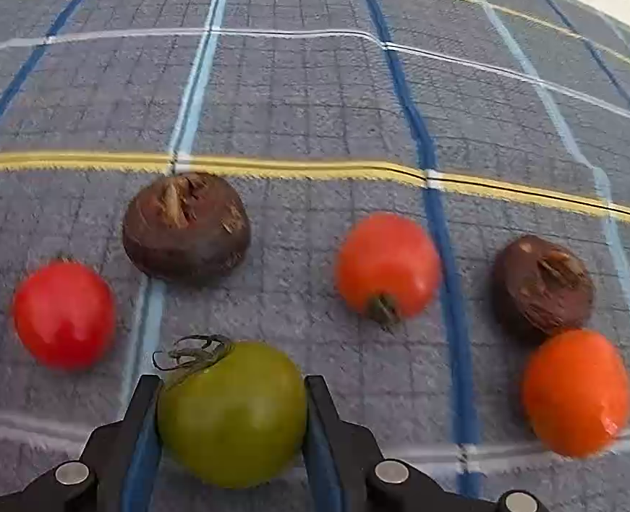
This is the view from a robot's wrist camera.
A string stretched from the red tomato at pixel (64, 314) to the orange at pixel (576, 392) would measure 14.6 cm.
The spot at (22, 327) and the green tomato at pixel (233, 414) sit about 6.6 cm from each other.
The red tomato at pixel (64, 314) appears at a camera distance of 10.5 cm.
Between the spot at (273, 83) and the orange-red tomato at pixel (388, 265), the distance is 12.3 cm.
